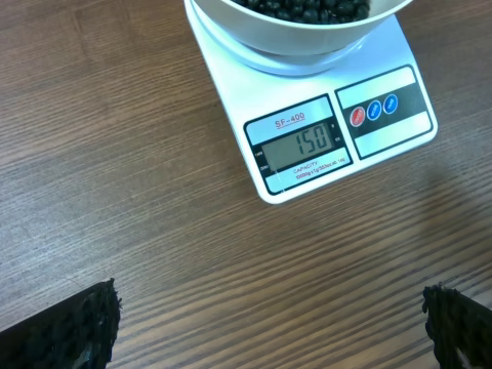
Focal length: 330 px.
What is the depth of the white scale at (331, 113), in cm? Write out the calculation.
True span: about 14.9 cm
Edges: (223, 105), (402, 34)
Apparent span = sqrt((402 - 223)^2 + (105 - 34)^2) = 193 px
Distance = focal length * true span / apparent span = 330 * 14.9 / 193 = 25.5 cm
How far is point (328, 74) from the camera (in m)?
0.24
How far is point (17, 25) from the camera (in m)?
0.24
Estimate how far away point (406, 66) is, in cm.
25.5
